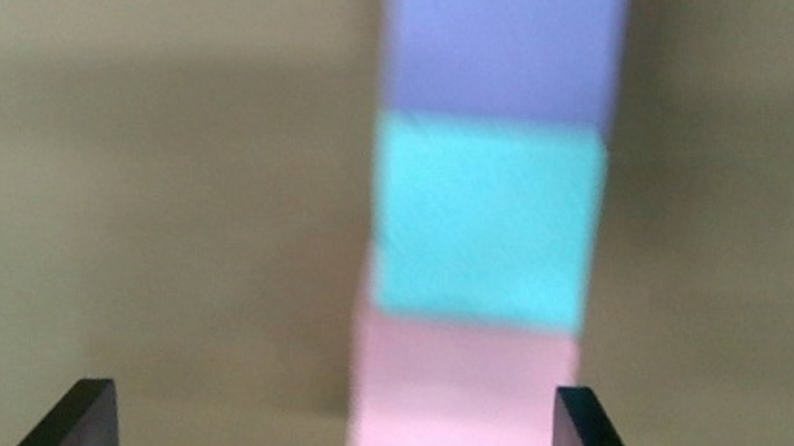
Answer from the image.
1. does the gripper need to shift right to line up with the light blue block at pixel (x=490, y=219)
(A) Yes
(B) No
A
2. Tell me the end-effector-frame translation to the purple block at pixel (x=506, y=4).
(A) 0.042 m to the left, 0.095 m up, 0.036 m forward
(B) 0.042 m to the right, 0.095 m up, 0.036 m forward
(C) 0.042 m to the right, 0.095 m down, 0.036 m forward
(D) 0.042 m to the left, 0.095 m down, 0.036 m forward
B
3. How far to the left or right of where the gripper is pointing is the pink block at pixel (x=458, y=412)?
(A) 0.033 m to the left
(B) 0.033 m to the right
B
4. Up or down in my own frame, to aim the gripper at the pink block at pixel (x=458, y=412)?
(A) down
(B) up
A
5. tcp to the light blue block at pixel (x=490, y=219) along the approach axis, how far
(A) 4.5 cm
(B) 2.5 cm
A
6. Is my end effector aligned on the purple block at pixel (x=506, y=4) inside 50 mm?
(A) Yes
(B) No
B
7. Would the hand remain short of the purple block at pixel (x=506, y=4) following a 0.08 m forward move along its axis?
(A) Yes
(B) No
B
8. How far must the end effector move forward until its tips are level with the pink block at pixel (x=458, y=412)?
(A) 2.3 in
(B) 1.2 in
A
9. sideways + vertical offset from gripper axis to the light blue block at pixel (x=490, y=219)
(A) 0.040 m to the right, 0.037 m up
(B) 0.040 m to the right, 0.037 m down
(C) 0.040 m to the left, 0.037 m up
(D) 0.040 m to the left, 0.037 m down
A
